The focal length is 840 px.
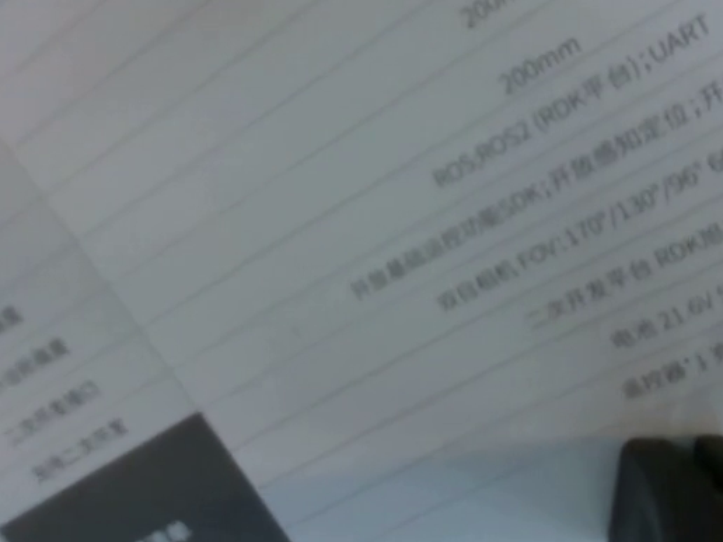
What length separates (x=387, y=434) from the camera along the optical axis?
0.388ft

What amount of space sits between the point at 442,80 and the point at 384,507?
0.196ft

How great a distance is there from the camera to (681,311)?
11.0 centimetres

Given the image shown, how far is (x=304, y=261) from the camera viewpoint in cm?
11.4

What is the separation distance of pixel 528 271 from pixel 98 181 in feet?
0.193

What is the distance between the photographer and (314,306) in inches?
4.52

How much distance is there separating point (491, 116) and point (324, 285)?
1.21 inches

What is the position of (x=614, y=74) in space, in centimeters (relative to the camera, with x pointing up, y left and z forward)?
(2.4, -3.1, 10.4)

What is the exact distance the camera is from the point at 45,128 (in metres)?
0.114

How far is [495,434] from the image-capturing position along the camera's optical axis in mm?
116

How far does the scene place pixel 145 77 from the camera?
0.363 feet

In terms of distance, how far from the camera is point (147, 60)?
0.362 feet

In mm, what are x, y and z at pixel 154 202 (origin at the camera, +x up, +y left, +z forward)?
(9, 28, 114)

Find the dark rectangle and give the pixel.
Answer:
[150,530]
